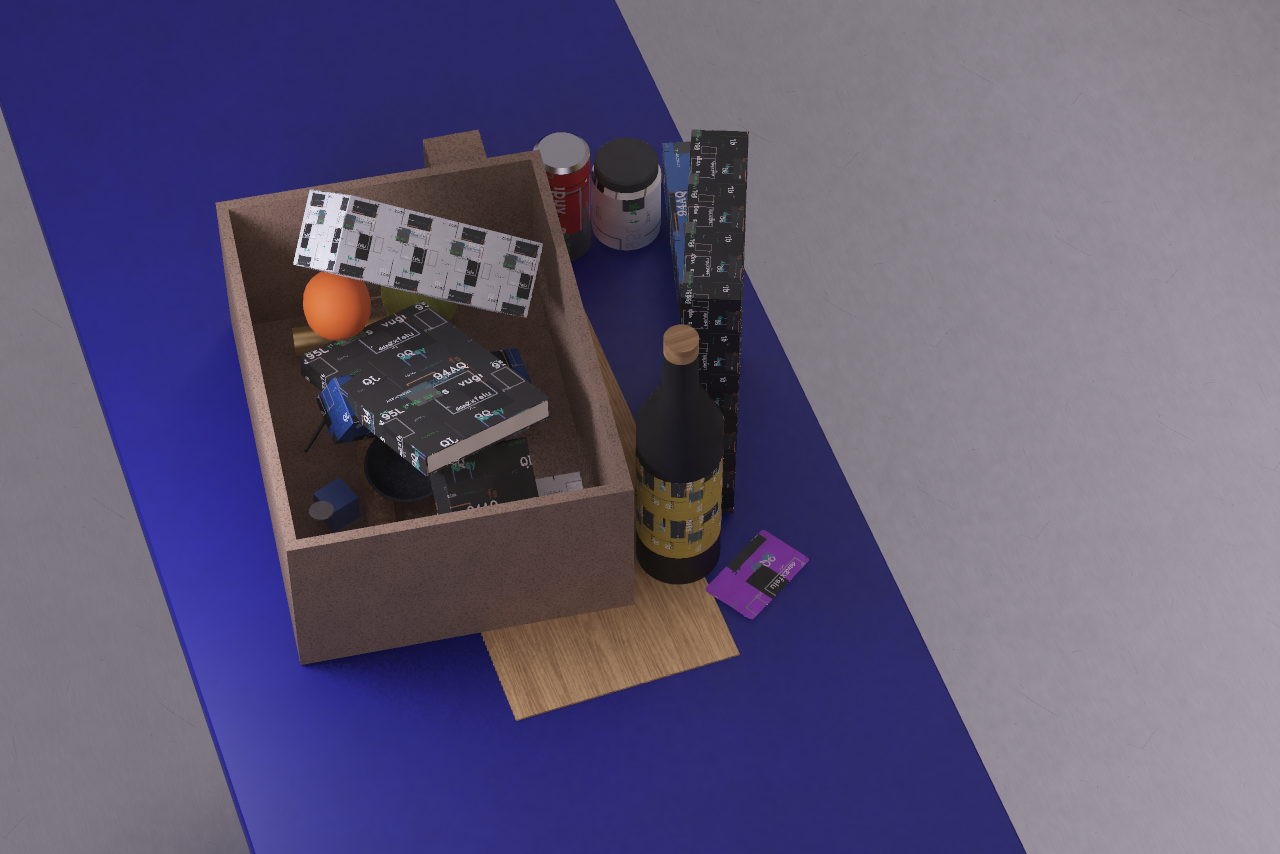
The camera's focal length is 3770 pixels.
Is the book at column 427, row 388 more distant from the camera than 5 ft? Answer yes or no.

Yes

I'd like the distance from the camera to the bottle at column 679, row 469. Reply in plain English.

The distance between the lens and the bottle at column 679, row 469 is 10.6 ft.

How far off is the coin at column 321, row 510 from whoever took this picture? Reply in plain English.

The camera's distance to the coin at column 321, row 510 comes out to 11.1 ft.

